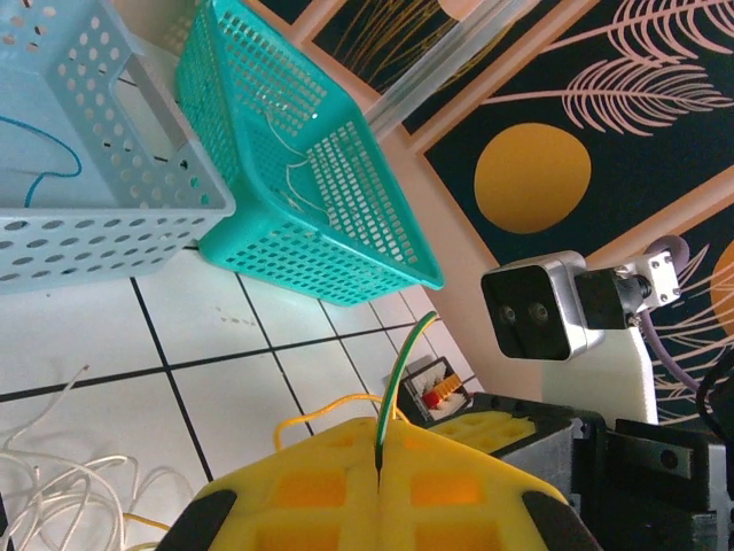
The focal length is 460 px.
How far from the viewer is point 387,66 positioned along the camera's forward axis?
29.56 inches

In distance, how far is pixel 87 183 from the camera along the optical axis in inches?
12.75

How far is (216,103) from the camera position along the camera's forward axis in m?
0.379

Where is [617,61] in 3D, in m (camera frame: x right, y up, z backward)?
(0.372, 0.319, -0.661)

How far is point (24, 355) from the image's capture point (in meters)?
0.230

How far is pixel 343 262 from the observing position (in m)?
0.395

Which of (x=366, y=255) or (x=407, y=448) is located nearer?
(x=407, y=448)

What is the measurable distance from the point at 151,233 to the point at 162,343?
7.8 centimetres

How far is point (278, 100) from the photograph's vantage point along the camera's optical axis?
0.600m

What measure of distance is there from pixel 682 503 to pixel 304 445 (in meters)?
0.138

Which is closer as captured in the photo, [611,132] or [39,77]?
[39,77]

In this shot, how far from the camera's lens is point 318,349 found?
1.395 ft

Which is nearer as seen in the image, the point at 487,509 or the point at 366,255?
the point at 487,509

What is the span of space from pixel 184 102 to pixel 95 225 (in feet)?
0.950

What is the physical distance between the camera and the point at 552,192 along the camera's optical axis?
707mm

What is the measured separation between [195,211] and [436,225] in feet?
1.910

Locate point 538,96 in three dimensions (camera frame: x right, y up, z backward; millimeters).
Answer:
(277, 288, -718)

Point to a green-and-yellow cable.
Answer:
(396,373)
